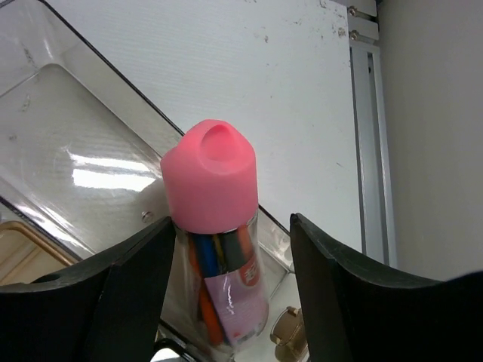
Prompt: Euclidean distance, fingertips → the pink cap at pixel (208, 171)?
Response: approximately 0.035 metres

